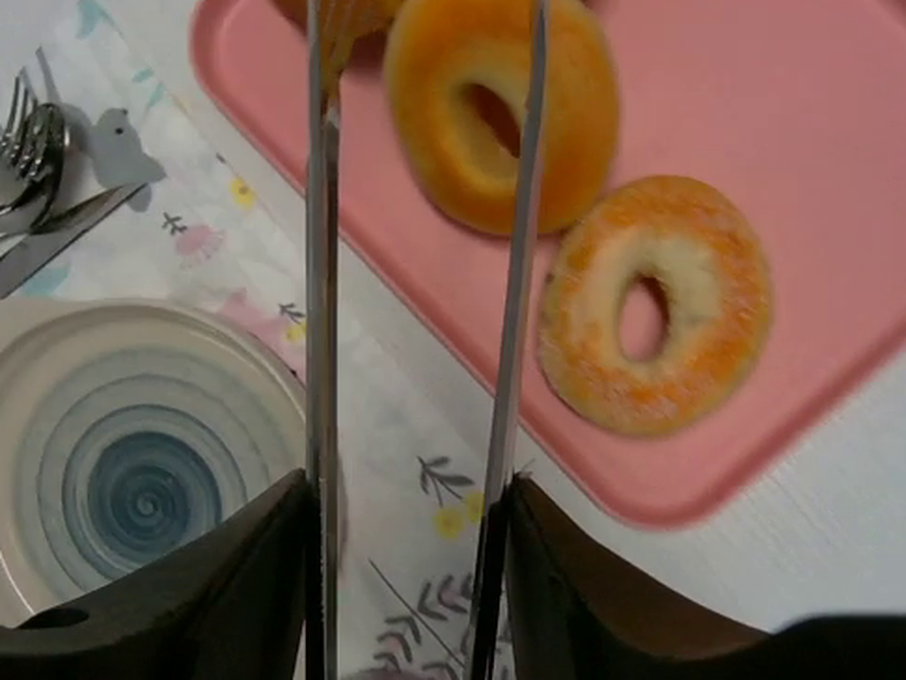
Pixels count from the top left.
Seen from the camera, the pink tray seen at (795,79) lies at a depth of 11.0 inches.
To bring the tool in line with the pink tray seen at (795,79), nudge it right.
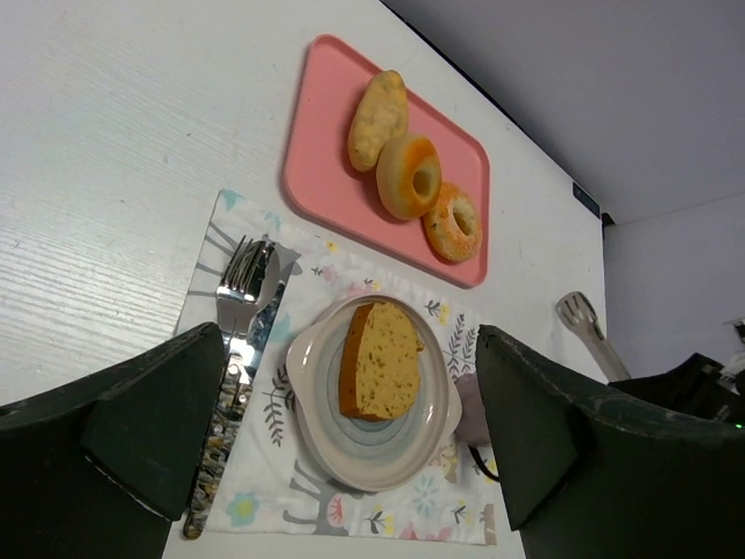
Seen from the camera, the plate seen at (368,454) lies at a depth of 16.9 inches.
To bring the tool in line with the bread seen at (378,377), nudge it right.
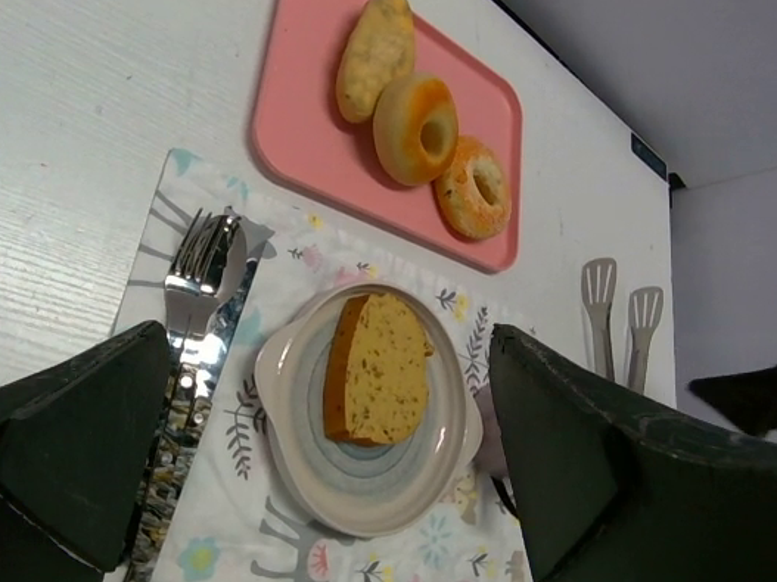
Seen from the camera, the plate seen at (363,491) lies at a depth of 16.7 inches.
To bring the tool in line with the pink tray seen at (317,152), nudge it left.
